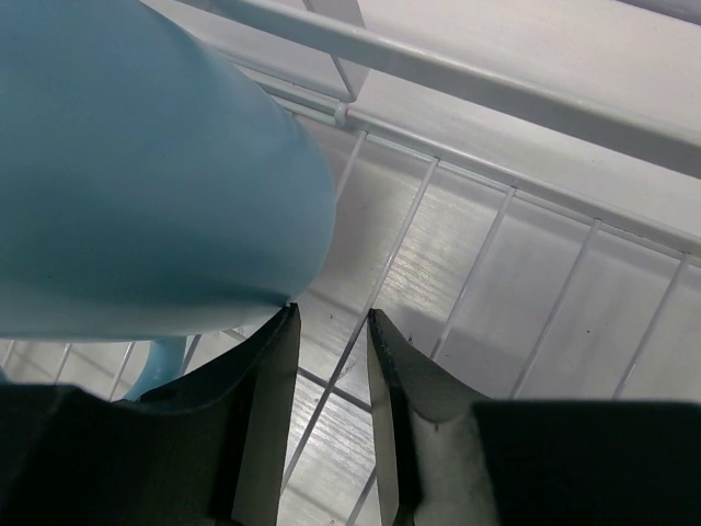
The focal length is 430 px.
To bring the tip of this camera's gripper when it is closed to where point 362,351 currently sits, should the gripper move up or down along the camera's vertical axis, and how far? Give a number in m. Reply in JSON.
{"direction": "down", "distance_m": 0.021}

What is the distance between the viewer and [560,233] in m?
0.174

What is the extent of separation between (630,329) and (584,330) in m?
0.017

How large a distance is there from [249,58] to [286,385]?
169 millimetres

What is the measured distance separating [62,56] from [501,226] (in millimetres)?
158

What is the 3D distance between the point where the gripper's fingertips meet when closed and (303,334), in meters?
0.054

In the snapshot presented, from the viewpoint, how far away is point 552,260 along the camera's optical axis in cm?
17.5

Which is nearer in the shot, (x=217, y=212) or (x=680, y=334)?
(x=217, y=212)

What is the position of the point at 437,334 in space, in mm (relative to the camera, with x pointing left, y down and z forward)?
(-38, 30, 185)

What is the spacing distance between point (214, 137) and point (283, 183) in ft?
0.109

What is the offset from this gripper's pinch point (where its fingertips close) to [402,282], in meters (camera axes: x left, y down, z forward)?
(-0.030, -0.010, 0.040)

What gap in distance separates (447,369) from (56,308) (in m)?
0.145

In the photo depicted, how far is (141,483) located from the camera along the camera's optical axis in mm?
44

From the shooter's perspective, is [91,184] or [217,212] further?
[217,212]

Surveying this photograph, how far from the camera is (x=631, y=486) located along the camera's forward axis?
29mm

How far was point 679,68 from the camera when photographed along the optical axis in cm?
16.5

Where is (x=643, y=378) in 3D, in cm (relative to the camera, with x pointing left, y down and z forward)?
(-11.5, 4.4, 16.5)

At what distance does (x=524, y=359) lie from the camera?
176 millimetres

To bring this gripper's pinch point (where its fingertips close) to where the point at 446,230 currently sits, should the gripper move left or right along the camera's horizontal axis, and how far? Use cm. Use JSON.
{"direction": "right", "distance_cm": 4.8}

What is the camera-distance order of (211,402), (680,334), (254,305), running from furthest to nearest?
(680,334), (254,305), (211,402)

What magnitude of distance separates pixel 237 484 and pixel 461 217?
0.475 feet

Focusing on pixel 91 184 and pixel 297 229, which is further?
pixel 297 229

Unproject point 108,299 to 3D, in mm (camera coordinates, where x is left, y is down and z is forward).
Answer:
(52, 7, 93)

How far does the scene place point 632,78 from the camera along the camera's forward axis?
169 mm

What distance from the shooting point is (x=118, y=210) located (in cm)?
8.3

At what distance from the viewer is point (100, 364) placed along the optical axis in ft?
0.741

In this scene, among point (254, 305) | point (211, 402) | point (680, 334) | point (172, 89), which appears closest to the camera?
point (211, 402)
